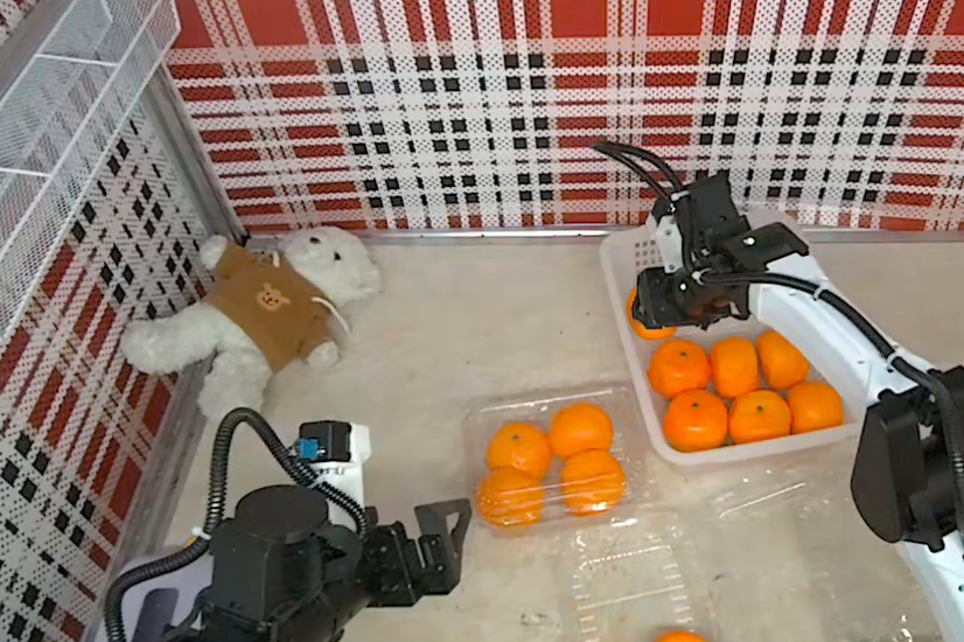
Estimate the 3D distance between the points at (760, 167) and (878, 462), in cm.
65.7
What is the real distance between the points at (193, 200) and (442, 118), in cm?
36.5
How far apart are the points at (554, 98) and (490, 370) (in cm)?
36.3
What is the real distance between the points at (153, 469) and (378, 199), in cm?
46.6
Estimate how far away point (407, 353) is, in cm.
109.7
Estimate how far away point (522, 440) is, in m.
0.957
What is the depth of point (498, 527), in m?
0.900
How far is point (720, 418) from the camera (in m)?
0.977
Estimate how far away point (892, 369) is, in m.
0.668
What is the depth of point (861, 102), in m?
1.128
